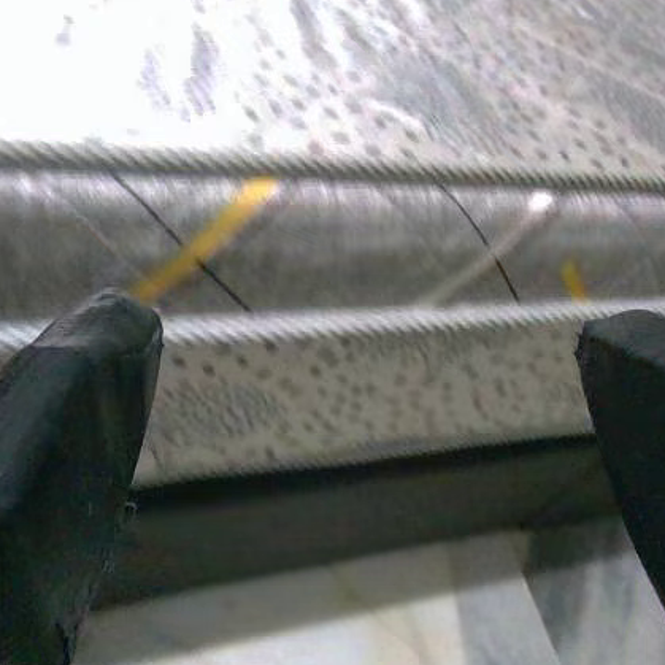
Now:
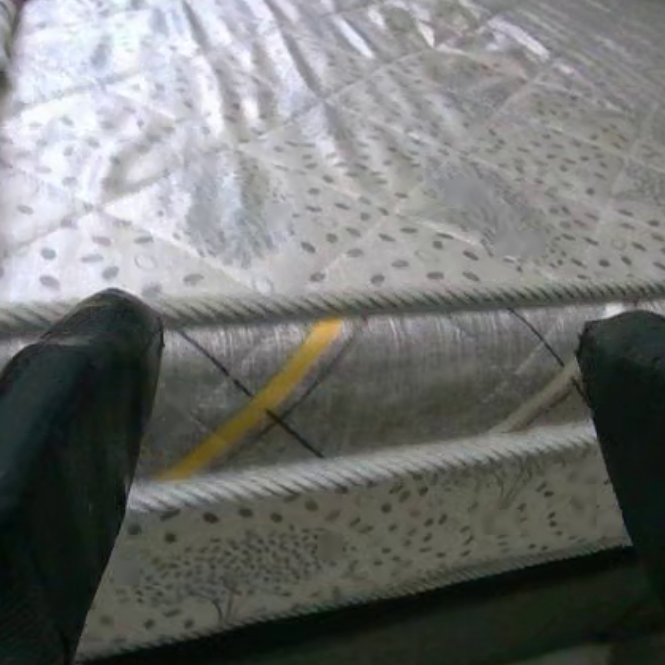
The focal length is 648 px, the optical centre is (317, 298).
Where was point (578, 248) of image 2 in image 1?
[519, 140]
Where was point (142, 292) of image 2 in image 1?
[80, 139]
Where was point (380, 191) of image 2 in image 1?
[331, 70]
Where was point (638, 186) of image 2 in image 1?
[593, 91]
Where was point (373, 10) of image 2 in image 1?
out of view
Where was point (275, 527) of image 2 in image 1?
[207, 379]
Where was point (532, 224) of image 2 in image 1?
[479, 115]
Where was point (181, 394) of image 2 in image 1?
[116, 238]
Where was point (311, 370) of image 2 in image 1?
[242, 227]
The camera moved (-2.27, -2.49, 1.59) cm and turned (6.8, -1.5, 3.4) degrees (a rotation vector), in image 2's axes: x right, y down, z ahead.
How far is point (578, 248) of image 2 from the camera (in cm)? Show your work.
In image 1: (519, 140)
Lens distortion: small
With the camera's turn undone = (519, 140) rotated by (-6.8, 1.5, -3.4) degrees = (526, 207)
Shift in x = 526 - 578 = -52 px
Pixels from centre = 526 - 317 = 209 px
Depth = (focal length * move right - pixels from centre * move ahead) / shift = (648 * (-2.27) - 209 * 1.59) / (-52) = (-1470.96 - 332.31) / (-52) = -1803.27 / (-52) = 34.7 cm
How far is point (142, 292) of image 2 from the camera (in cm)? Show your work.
In image 1: (80, 139)
Lens distortion: small
With the camera's turn undone = (80, 139) rotated by (-6.8, 1.5, -3.4) degrees = (97, 233)
Shift in y = 233 - 292 = -59 px
Pixels from centre = 233 - 298 = -65 px
Depth = (focal length * move down - pixels from centre * move ahead) / shift = (648 * (-2.49) - (-65) * 1.59) / (-59) = (-1613.52 - (-103.35)) / (-59) = -1510.17 / (-59) = 25.6 cm
